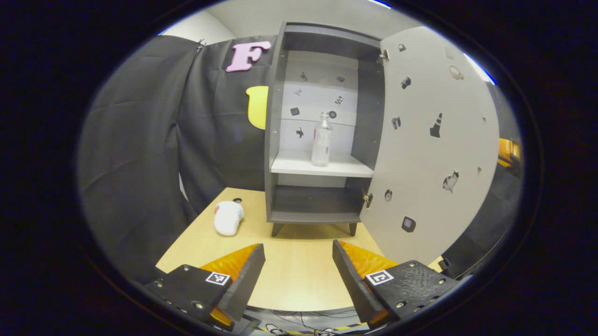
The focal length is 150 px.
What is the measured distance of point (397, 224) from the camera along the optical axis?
1.032ft

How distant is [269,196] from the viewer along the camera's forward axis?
48.5cm

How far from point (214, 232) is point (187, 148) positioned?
665 millimetres

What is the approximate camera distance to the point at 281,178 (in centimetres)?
77.9

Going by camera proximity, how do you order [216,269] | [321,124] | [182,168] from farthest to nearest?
[182,168] > [321,124] > [216,269]

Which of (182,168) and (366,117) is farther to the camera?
(182,168)

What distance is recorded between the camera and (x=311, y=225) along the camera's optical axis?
0.68 metres

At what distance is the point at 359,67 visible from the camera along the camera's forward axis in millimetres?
537

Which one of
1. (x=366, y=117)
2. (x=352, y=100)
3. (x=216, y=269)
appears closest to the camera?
(x=216, y=269)

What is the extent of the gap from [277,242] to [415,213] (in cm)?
51.8

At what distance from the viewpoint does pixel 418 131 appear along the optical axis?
10.10 inches

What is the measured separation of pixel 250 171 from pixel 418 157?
2.879ft

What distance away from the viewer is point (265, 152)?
1.413ft

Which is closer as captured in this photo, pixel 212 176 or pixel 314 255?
pixel 314 255

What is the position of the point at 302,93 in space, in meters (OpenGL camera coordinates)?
(0.014, 0.419, -0.620)

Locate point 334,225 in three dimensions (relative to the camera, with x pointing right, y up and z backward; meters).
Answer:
(0.175, -0.305, -0.685)

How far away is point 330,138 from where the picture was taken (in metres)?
0.48

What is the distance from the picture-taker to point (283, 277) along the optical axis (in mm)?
384

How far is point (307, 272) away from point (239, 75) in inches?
47.36

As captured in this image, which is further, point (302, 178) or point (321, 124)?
point (302, 178)

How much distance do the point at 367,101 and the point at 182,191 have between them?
132.7 centimetres

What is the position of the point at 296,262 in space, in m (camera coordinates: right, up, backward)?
(-0.012, -0.383, -0.455)

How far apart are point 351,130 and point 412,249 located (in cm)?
64.2
